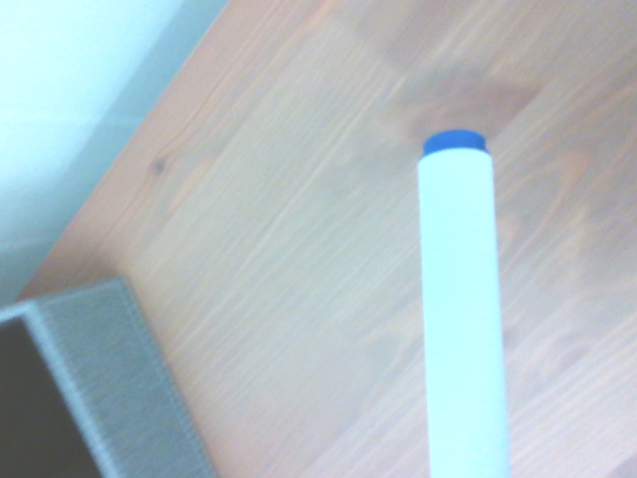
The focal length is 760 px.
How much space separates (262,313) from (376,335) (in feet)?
0.18

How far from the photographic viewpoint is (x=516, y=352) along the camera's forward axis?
334 mm

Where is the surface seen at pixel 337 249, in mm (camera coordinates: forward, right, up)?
(348, 9, -5)

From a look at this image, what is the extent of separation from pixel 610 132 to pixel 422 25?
86mm

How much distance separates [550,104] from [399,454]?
173mm

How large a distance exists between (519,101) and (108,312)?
0.21 metres

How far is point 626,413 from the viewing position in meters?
0.32

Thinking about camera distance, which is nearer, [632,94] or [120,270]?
[632,94]

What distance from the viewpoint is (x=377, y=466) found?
1.201 ft

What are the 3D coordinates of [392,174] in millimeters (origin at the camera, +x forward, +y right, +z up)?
(334, 32, 28)

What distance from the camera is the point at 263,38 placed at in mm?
341

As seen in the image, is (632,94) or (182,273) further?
(182,273)

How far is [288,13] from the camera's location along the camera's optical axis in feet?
1.10

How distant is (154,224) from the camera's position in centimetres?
37.5

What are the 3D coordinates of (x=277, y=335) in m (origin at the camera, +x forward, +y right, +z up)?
(0.367, -0.020, -0.047)

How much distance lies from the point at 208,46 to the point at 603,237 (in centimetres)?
19.1

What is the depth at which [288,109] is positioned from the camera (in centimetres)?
34.3

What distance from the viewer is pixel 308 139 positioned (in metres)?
0.34

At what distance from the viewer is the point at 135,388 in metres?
0.35

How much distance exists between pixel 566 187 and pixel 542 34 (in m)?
0.06
